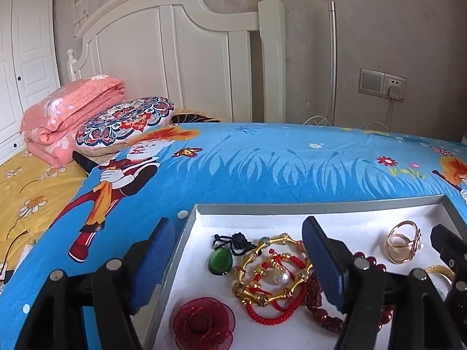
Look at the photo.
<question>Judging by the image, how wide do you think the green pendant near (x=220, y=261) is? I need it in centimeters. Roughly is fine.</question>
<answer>2 cm</answer>
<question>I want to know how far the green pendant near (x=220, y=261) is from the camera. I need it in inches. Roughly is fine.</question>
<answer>7 in</answer>
